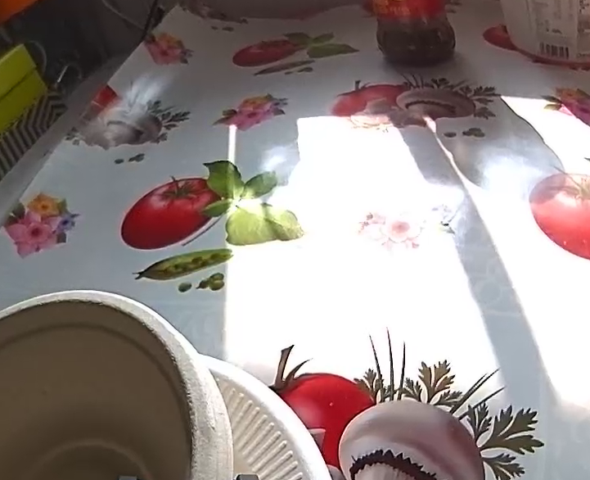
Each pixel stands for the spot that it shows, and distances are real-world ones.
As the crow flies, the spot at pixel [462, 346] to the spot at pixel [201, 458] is 12.8cm.
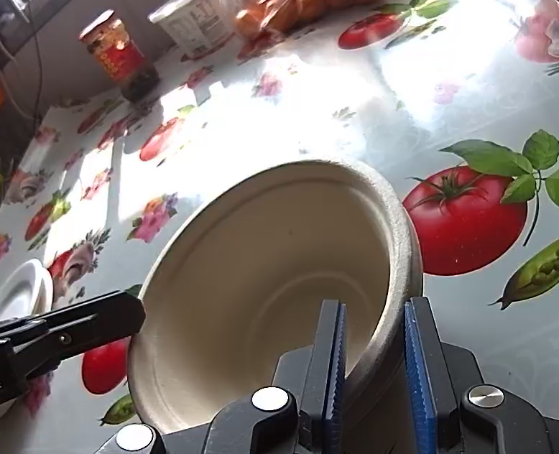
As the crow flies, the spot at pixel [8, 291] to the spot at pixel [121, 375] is 26.4cm.
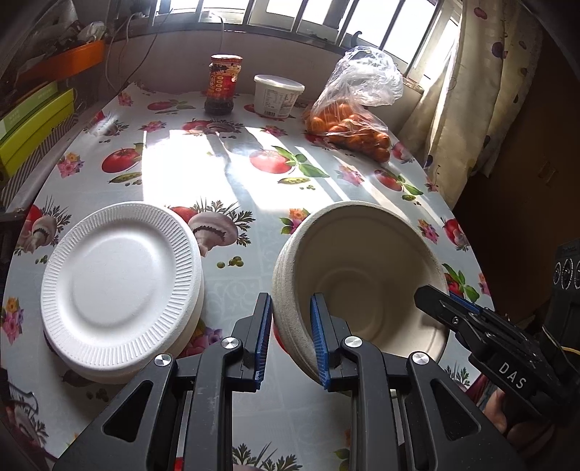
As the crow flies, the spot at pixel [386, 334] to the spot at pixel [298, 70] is 68.4cm.
